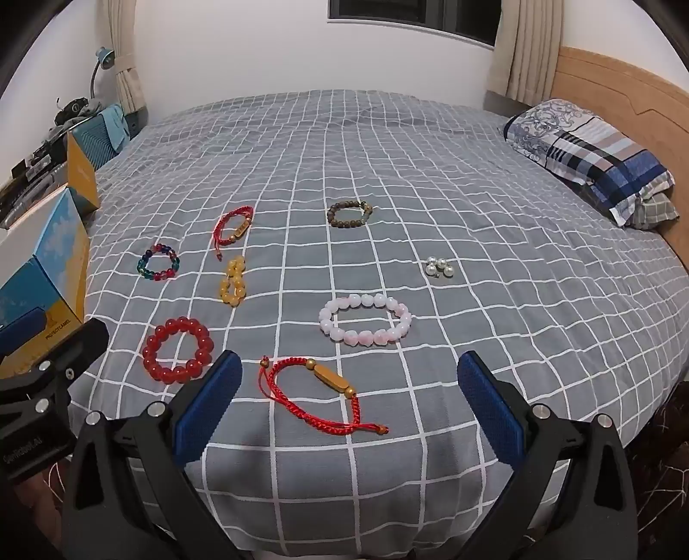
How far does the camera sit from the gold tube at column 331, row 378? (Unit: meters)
0.177 m

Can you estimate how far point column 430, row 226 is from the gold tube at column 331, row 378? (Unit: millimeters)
245 mm

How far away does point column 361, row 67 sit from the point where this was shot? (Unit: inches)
35.0 in

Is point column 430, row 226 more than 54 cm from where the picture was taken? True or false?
False

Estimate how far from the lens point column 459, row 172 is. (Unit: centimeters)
49.9 cm

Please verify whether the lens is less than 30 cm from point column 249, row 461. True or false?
True

